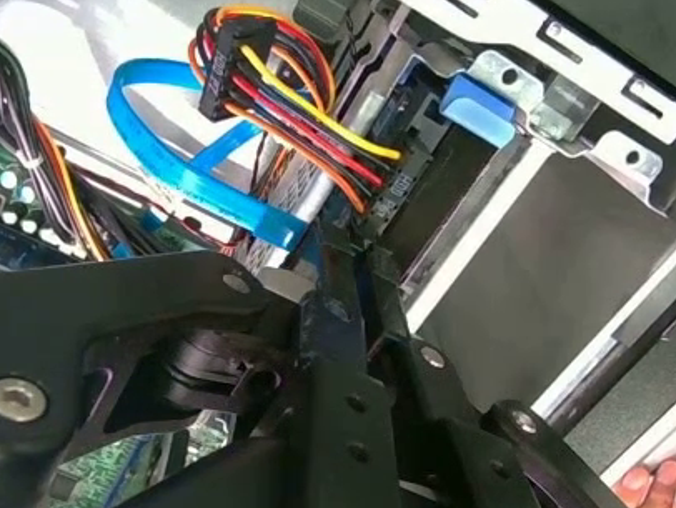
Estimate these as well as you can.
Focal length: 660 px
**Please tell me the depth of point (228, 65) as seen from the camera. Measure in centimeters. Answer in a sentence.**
Point (228, 65) sits about 15.3 cm away.

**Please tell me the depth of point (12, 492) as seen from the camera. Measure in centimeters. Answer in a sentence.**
Point (12, 492) sits about 6.7 cm away.

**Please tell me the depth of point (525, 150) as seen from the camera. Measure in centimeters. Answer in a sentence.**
Point (525, 150) sits about 16.1 cm away.

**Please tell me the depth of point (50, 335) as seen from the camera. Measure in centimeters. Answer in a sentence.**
Point (50, 335) sits about 8.1 cm away.

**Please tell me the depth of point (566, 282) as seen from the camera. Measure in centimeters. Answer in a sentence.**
Point (566, 282) sits about 22.4 cm away.

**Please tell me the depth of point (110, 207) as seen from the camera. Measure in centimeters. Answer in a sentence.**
Point (110, 207) sits about 25.9 cm away.

